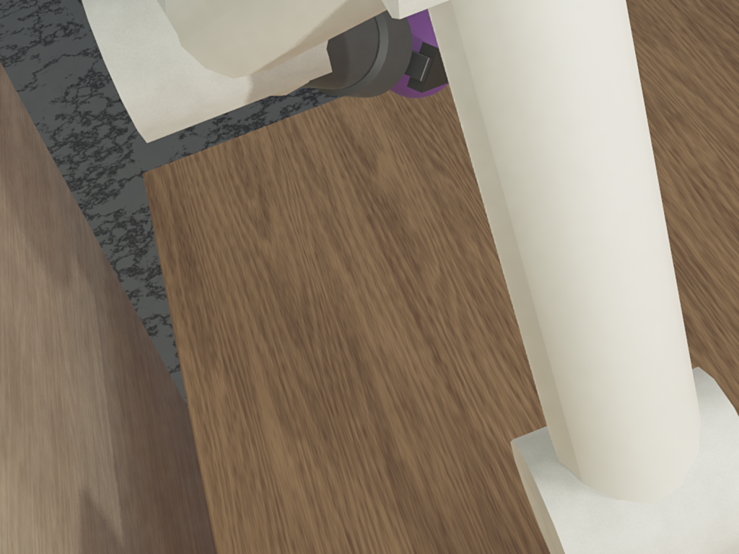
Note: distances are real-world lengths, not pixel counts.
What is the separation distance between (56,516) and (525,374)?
380mm

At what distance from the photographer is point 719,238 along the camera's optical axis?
1.07 m

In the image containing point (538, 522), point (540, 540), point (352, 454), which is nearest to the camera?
point (538, 522)

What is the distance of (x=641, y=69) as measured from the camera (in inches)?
50.67

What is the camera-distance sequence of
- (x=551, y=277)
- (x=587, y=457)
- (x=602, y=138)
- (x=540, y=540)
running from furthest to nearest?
(x=540, y=540) > (x=587, y=457) > (x=551, y=277) > (x=602, y=138)

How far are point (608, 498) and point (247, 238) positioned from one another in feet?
2.23

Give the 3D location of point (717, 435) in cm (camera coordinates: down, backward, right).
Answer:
(8.1, -64.8, 17.9)

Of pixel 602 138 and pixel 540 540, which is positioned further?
pixel 540 540

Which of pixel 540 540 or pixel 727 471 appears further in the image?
pixel 540 540

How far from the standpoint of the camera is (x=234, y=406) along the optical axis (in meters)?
1.08

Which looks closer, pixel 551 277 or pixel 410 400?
pixel 551 277

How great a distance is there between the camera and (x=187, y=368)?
113.6 cm

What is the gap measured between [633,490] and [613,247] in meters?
0.15

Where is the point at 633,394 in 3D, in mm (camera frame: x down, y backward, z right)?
(55, -596, 125)

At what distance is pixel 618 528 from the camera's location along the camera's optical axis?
0.64 meters

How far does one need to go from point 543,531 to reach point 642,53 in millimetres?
717

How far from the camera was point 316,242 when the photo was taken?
1.22m

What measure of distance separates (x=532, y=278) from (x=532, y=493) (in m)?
0.18

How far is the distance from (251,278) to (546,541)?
0.55 m

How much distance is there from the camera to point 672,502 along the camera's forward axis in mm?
643

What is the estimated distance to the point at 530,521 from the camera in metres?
0.91

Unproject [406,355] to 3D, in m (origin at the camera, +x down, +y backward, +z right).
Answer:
(0.067, -1.072, 0.032)

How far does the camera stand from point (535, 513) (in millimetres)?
732
